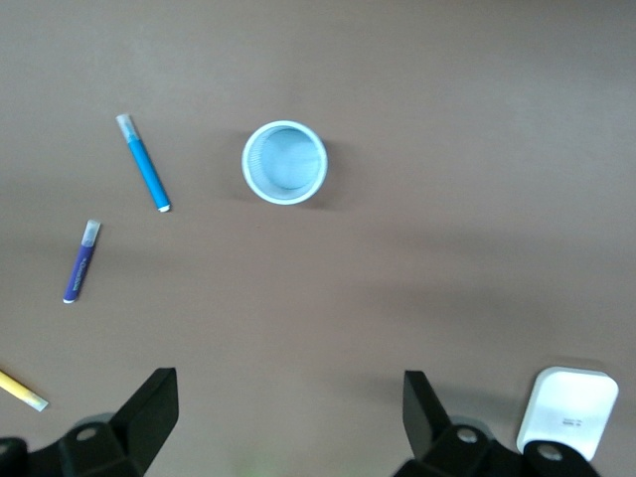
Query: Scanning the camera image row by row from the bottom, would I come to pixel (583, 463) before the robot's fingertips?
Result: yes
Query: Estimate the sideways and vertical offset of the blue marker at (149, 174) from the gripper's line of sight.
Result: 21.3 cm to the left and 10.6 cm up
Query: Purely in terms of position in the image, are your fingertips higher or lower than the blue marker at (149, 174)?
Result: lower
